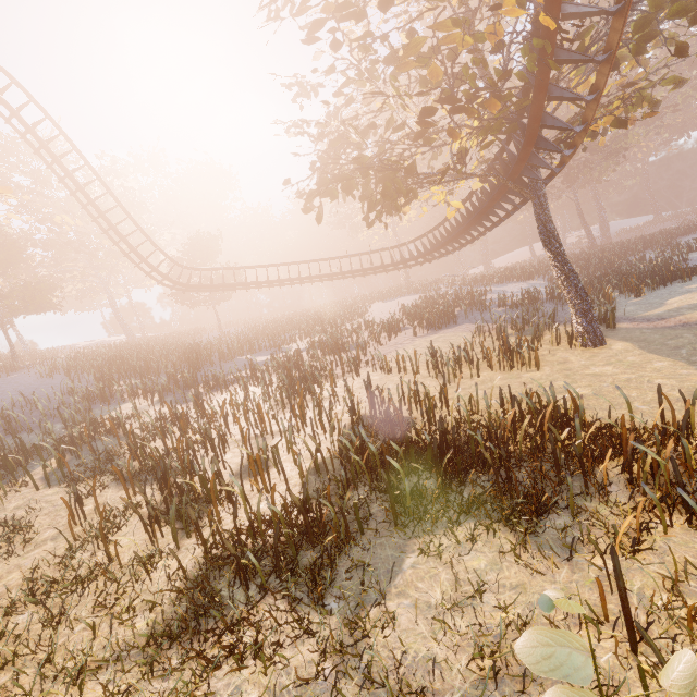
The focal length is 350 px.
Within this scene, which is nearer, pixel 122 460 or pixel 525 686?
pixel 525 686

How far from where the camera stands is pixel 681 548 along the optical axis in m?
4.74

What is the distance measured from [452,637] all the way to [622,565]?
254cm

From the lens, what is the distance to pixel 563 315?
59.7 ft

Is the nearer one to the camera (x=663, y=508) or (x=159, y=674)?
(x=159, y=674)

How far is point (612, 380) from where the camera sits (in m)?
9.85

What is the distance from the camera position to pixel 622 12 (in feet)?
24.3

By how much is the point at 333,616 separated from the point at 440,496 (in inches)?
113

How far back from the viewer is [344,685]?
407cm

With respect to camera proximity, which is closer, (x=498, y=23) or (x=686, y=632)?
(x=686, y=632)

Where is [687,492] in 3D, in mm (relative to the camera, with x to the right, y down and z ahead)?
(4939, 2101, 5074)

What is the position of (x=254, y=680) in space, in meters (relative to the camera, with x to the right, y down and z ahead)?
(-1.15, 4.04, 4.25)

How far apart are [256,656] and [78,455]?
1083 centimetres

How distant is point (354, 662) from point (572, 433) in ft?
21.1

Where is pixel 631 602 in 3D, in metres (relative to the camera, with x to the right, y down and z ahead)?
(3.47, 3.12, 4.27)

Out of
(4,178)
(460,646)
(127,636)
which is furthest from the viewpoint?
(4,178)

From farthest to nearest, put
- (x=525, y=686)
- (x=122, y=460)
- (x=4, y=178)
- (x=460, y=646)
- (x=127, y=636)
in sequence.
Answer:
(x=4, y=178) → (x=122, y=460) → (x=127, y=636) → (x=460, y=646) → (x=525, y=686)

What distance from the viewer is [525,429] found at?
7695 millimetres

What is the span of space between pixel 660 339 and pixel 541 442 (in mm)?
8792

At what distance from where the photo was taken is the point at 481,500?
21.4 feet

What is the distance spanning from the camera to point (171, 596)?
558 centimetres

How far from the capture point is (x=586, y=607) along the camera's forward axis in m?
4.37

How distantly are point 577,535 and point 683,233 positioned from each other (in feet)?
167
